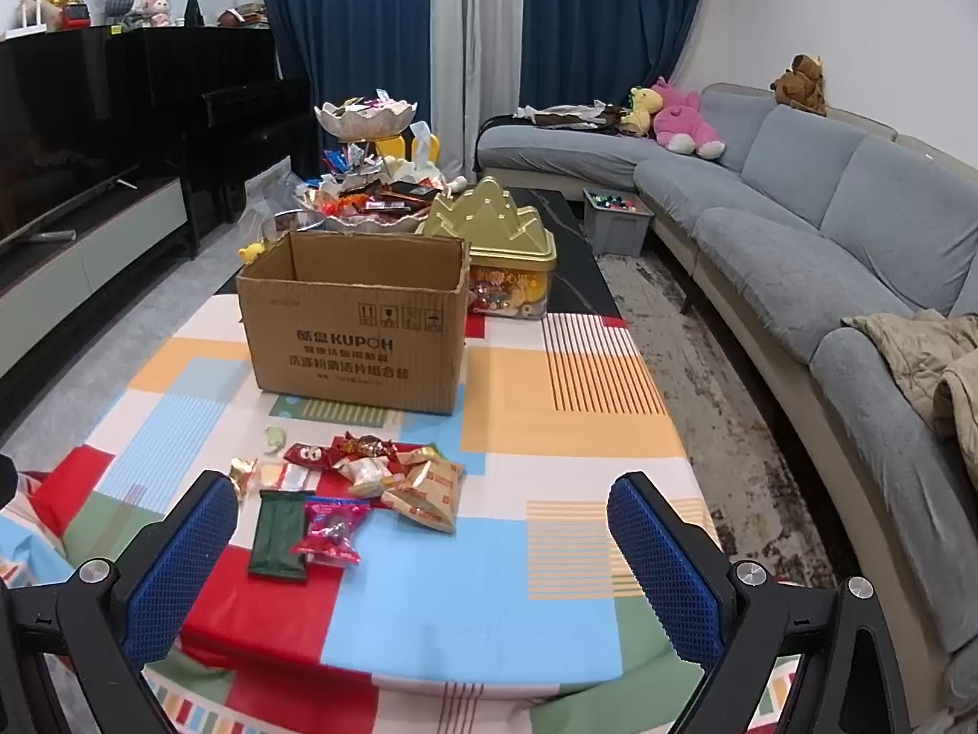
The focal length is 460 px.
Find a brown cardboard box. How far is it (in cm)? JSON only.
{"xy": [343, 317], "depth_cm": 43.9}
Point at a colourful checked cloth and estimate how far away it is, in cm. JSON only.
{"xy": [497, 657], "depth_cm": 27.5}
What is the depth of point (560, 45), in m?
2.317
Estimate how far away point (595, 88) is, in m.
2.424
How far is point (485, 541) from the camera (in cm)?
36.5
